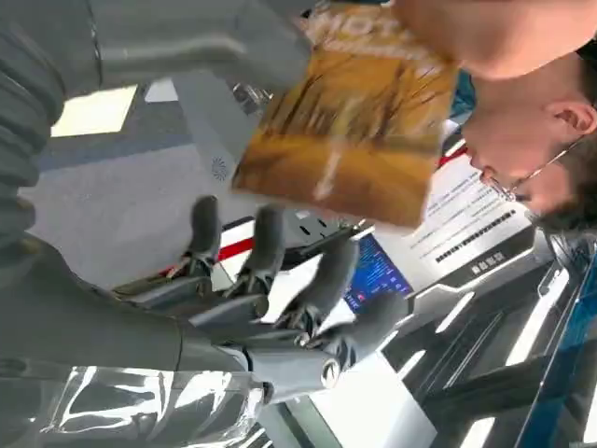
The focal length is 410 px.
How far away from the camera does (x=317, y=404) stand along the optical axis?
3.205 metres

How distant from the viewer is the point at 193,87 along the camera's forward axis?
1548mm

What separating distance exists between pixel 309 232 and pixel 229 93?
63.8cm

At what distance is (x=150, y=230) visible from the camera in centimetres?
289.8

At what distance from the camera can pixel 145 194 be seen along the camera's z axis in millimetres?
2482

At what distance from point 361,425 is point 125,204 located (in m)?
2.483

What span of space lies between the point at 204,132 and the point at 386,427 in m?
2.947

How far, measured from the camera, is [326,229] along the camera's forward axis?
157.2 cm

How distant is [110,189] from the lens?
7.326 feet

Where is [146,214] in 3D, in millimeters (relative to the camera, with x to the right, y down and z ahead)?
(-1003, -64, 2696)

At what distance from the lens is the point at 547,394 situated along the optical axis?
8.939ft

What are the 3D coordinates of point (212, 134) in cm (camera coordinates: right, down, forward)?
(-32.1, -33.2, 151.7)

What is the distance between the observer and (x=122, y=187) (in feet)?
7.459

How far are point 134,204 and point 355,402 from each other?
2.360 meters

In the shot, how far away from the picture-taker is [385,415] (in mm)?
3396

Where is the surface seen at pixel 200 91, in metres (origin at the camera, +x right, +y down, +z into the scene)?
(-0.375, -0.507, 1.550)
